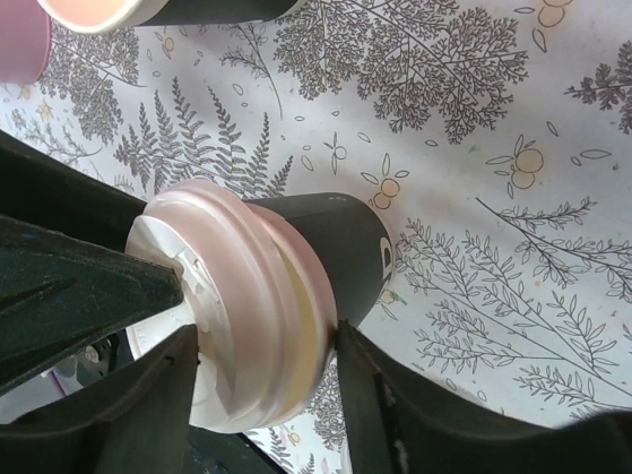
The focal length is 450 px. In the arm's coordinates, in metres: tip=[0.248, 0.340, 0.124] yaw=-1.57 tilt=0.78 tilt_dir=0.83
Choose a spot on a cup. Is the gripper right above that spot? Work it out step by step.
Cup: pixel (274, 268)
Going straight down, the gripper lands at: (266, 333)
Error right in the picture ≈ 0.006 m
Error up in the picture ≈ 0.025 m
Picture right, in the arm's axes = (cos(yaw), sin(yaw)) = (cos(-1.57), sin(-1.57)) = (0.001, -1.000)
Picture up, in the arm's axes = (-sin(yaw), cos(yaw)) = (1.000, 0.001)
Move = error right · picture right + error up · picture up = 0.006 · (0.001, -1.000) + 0.025 · (1.000, 0.001) = (0.025, -0.006) m
New position = tip + move = (0.248, 0.340) + (0.025, -0.006) = (0.273, 0.334) m
Length of the move = √(0.025² + (-0.006)²) = 0.026 m
Lined up (within 0.02 m)? 0.026 ≥ 0.02, so no
